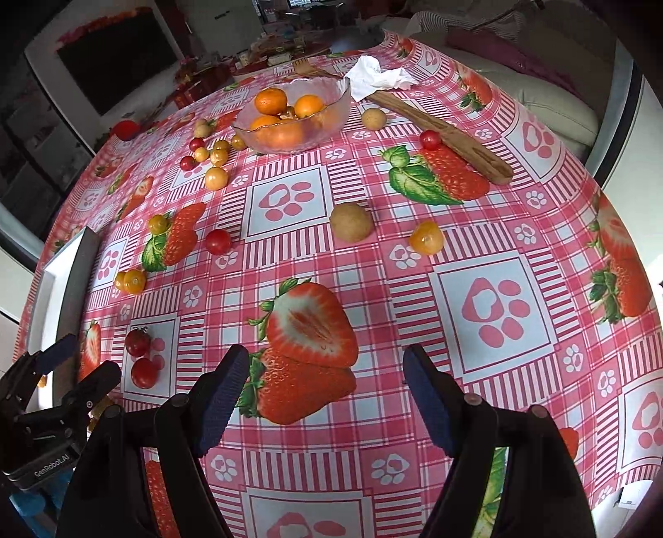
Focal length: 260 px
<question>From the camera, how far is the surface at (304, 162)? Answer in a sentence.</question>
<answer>I'd say 22.1 cm.</answer>
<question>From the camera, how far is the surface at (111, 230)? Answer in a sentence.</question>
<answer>I'd say 27.8 cm.</answer>
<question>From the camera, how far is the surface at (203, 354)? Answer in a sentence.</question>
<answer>I'd say 15.5 cm.</answer>
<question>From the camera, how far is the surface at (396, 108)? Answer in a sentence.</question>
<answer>I'd say 23.0 cm.</answer>
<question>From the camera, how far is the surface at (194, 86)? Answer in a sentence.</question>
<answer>I'd say 206.9 cm.</answer>
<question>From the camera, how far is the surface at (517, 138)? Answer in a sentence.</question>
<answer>I'd say 15.8 cm.</answer>
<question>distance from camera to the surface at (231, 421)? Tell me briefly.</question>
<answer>Around 13.0 cm.</answer>
